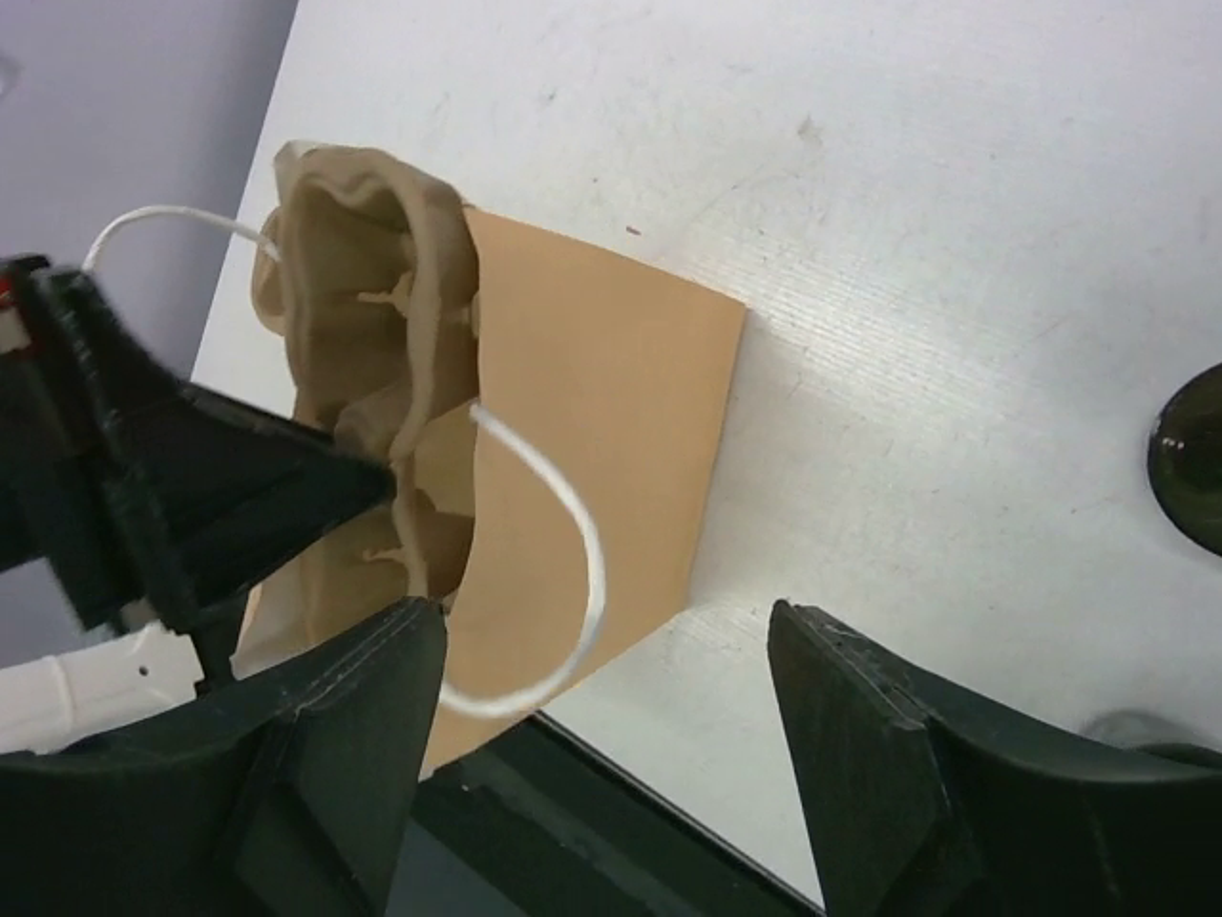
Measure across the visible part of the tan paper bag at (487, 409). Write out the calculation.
Actual span ≈ 15.9 cm
Edge pixels: (458, 688), (507, 221)
Span in pixels = √((507 - 458)² + (688 - 221)²) = 470 px
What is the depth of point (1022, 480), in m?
0.42
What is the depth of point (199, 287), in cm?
75.6
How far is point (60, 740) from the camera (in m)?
0.42
